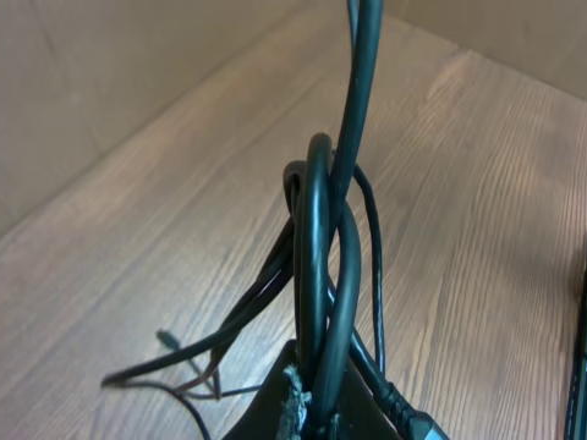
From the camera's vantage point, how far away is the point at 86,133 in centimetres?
58.9

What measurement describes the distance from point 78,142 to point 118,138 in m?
0.070

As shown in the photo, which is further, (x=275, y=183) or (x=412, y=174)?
(x=412, y=174)

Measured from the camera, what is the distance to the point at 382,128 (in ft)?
2.413

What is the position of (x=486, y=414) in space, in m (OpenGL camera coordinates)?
(0.236, -0.239, -0.468)

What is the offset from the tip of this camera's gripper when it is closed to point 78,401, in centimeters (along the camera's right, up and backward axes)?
(-23.7, -16.3, -34.9)

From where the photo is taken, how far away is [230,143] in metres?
0.677

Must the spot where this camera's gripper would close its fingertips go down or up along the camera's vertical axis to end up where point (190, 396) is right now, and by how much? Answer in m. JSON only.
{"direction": "down", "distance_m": 0.165}

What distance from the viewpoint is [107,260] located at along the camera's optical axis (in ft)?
1.768

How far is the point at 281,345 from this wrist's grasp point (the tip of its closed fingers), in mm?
420

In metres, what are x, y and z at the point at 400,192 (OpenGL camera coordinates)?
(0.179, 0.046, -0.653)

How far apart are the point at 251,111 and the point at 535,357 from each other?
1.951 feet

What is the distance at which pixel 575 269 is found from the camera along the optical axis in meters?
0.601

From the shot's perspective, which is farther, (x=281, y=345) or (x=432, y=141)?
(x=432, y=141)

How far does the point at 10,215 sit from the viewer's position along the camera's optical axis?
54.7 centimetres

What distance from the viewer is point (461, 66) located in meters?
0.885

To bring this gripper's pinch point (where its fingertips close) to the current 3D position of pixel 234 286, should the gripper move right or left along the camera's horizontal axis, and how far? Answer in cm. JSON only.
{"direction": "left", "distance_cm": 8.3}

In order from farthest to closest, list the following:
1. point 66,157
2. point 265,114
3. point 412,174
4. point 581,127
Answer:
point 581,127 > point 265,114 > point 412,174 > point 66,157

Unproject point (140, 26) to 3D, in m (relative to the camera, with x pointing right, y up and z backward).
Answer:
(-0.217, 0.275, -0.577)

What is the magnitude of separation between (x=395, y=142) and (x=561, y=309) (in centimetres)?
38.3

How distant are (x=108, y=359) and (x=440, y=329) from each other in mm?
416

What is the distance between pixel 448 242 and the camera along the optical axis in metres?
0.606

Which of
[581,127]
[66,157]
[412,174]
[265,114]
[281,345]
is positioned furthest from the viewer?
[581,127]

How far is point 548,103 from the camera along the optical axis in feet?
2.765

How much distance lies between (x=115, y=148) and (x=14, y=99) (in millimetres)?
178

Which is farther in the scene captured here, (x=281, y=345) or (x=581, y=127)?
(x=581, y=127)

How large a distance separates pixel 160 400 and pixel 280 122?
477 mm
